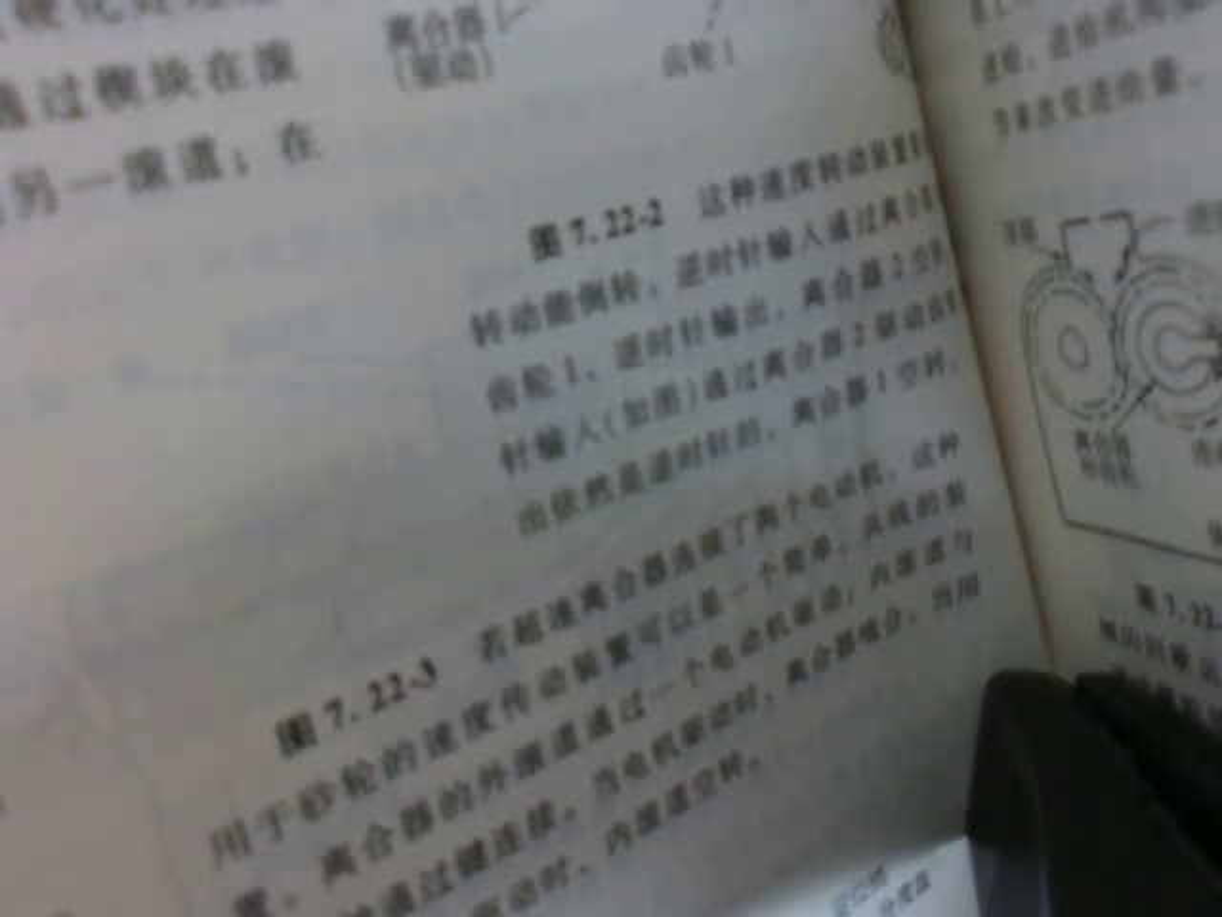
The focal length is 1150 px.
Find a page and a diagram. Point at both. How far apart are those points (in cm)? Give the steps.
Page: at (506, 533), depth: about 9.1 cm
Diagram: at (1121, 316), depth: about 10.7 cm
Gap across the image: about 5.9 cm
Depth gap = 10.7 - 9.1 = 1.6 cm
Distance = sqrt(gap across the image^2 + depth gap^2) = sqrt(5.9^2 + 1.6^2) = 6.1 cm
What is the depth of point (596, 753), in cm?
9.6
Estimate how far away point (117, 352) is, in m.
0.082
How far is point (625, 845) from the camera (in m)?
0.099
